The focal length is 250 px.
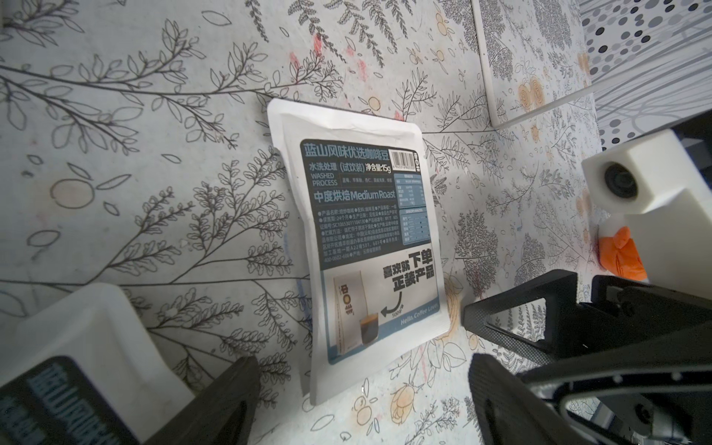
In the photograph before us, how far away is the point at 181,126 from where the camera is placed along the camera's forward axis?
0.311 feet

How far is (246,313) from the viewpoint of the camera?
3.96 inches

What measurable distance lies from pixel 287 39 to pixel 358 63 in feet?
0.14

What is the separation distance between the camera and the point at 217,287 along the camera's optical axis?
9.6 centimetres

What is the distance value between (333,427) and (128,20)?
17.4 centimetres

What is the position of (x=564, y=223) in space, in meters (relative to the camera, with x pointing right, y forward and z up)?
(0.253, 0.310, 0.001)

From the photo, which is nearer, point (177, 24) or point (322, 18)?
point (177, 24)

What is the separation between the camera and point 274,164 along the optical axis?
11.3 centimetres

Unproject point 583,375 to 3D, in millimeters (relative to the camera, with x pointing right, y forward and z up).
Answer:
(83, 93, -53)

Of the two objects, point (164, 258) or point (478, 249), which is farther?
point (478, 249)

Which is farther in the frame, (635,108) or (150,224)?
(635,108)

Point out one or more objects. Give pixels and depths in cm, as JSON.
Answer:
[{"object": "blue-grey pouch", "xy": [369, 238], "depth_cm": 12.4}]

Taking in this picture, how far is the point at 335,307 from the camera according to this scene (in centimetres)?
10.9

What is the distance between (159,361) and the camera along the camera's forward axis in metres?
0.07

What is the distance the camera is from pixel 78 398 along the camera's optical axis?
0.07 m

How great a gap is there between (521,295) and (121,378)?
20.1 centimetres

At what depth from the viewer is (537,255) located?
258 mm

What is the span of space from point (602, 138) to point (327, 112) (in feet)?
2.11
